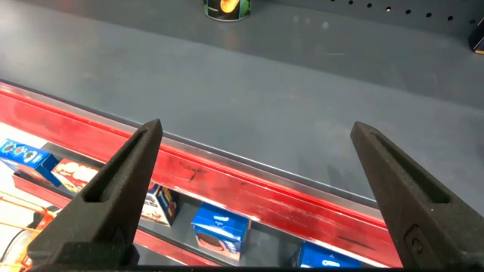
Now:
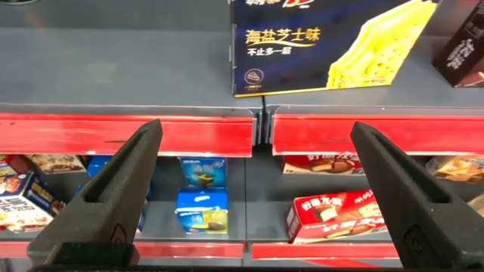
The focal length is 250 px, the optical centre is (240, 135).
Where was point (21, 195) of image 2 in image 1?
[154, 194]
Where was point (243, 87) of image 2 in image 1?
out of view
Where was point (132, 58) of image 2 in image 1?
[370, 120]
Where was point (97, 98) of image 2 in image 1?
[345, 179]
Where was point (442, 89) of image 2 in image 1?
out of view
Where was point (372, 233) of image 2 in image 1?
out of view
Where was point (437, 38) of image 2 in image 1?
out of view
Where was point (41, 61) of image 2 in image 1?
[261, 97]
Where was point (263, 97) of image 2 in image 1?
out of view
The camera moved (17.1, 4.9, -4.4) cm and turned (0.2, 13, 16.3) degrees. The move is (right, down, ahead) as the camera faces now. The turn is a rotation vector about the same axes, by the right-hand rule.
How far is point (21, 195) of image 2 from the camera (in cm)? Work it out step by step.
Same point in image 1: (154, 194)
Lens distortion: small
Corrected for the turn = (154, 194) rotated by (-0.2, -13, -16.3) degrees = (108, 234)
Shift in x = 108 - 21 = 87 px
Pixels from centre = 108 - 240 = -132 px
Depth = (focal length * move right - pixels from centre * move ahead) / shift = (250 * 17.1 - (-132) * (-4.4)) / 87 = (4275 - 580.8) / 87 = 3694.2 / 87 = 42.5 cm
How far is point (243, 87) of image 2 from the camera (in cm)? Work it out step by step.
Same point in image 1: out of view, so can't triangulate
Estimated depth ≈ 22.6 cm
